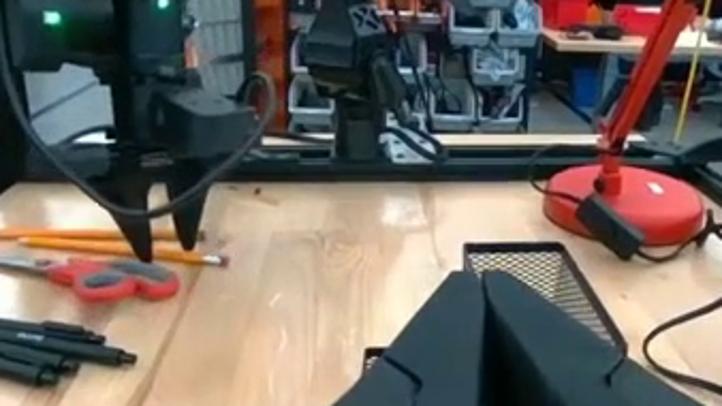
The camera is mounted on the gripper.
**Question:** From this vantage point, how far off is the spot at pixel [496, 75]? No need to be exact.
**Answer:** About 2287 mm.

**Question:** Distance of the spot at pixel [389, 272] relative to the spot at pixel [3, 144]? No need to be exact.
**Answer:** About 437 mm.

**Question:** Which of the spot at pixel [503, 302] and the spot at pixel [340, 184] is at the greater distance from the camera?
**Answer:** The spot at pixel [340, 184].

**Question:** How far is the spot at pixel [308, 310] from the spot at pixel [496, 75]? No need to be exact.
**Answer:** About 1923 mm.

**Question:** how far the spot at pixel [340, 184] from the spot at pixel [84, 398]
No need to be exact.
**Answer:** About 379 mm.

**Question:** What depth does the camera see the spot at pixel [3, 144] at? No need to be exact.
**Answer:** About 723 mm.

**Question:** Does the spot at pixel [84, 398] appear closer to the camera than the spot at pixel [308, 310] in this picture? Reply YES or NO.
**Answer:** YES.

